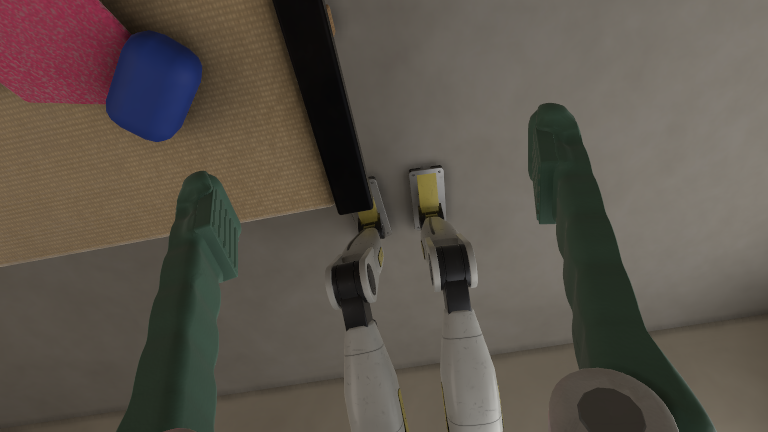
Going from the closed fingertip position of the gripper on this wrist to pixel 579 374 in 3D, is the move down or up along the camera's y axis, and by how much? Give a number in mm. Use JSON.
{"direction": "down", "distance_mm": 46}

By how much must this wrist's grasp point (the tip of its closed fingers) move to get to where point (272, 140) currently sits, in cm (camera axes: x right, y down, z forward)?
(-10.9, -5.8, 24.4)

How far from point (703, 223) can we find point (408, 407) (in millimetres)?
1272

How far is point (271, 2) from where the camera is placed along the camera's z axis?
352 mm

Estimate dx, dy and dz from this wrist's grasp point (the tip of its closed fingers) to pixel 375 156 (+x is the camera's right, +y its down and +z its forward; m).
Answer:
(-0.022, -0.160, 1.073)

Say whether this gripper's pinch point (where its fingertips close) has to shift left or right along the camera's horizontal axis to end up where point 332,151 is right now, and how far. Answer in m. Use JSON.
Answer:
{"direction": "left", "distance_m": 0.047}

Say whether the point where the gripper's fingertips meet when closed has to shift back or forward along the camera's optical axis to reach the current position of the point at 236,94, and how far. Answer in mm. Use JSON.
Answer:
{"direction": "forward", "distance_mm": 217}

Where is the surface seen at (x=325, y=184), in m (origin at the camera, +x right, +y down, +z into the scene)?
(-0.063, -0.034, 0.451)

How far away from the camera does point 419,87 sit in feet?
3.730

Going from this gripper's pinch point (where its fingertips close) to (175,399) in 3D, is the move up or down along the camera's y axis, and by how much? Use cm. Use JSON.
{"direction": "down", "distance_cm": 5.8}

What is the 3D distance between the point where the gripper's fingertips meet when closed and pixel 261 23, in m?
0.257

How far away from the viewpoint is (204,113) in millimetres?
402

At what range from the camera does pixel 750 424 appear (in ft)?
4.572

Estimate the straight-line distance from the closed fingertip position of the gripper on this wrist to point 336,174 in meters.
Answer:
0.253

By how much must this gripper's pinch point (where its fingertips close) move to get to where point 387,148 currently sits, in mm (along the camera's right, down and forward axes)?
(14, -182, 1060)

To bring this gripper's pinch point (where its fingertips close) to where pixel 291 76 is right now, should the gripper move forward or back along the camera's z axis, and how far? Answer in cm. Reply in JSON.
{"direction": "forward", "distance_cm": 21.0}

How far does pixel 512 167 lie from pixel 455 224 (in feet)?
0.865

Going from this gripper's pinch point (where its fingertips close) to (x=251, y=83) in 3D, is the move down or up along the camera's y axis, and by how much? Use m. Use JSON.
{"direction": "up", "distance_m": 0.105}

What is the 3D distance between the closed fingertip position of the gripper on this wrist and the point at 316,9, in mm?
227

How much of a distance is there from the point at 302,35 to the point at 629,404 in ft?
1.158
